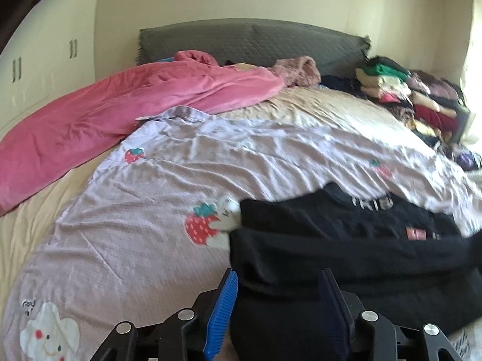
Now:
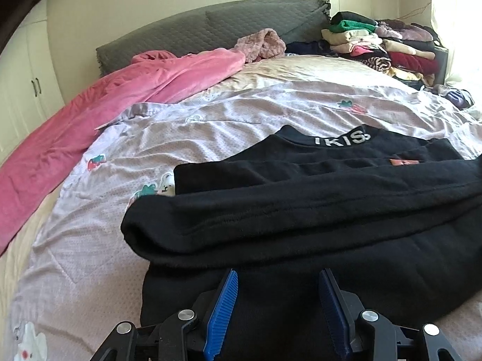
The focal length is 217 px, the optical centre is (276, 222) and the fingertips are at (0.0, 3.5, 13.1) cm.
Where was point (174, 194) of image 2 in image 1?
[241, 224]
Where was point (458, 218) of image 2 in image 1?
[446, 283]
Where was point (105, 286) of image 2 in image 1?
[165, 292]
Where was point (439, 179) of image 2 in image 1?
[439, 253]
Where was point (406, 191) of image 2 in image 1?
[416, 260]
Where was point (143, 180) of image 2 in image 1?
[200, 196]
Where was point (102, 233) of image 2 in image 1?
[157, 237]
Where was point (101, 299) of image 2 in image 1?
[161, 303]
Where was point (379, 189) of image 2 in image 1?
[400, 258]
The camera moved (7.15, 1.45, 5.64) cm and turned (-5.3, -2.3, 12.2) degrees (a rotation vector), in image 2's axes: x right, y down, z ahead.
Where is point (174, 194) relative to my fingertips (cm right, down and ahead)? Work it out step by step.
In image 1: (241, 224)
Lens distortion: too large to triangulate
Estimated depth ≈ 22.1 cm
Right of the camera ≈ -11.4 cm
Down from the camera ≈ -3.1 cm
Offset = (right, down, depth) − fingertips = (-11.4, -3.1, 22.1) − (0.0, 3.5, 13.1) = (-11.4, -6.6, 9.0) cm
Between the fingers? no
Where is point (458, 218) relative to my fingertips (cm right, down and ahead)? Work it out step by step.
In image 1: (446, 283)
Lens distortion: too large to triangulate
Estimated depth ≈ 14.7 cm
Right of the camera ≈ 16.8 cm
Down from the camera ≈ -0.4 cm
Offset = (right, down, depth) − fingertips = (16.8, -0.4, 14.7) − (0.0, 3.5, 13.1) = (16.8, -3.9, 1.6) cm
Between the fingers? no
